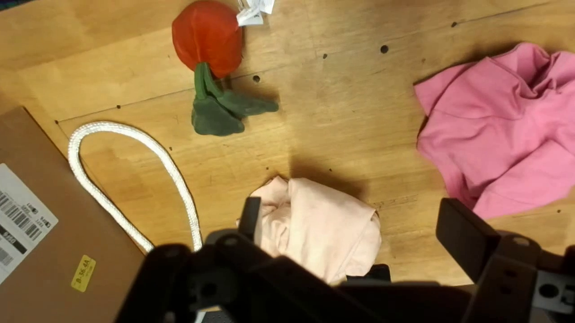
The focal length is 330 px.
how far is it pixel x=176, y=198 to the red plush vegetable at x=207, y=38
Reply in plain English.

Around 29.0 cm.

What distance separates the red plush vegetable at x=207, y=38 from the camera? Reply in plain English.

Roughly 32.9 cm.

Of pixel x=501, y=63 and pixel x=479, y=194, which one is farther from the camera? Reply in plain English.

The farther one is pixel x=479, y=194.

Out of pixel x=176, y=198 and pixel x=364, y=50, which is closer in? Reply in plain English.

Pixel x=364, y=50 is closer.

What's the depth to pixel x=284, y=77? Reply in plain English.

It's roughly 41.6 cm from the lens.

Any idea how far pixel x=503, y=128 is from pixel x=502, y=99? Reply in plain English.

Best guess: 4.2 cm.

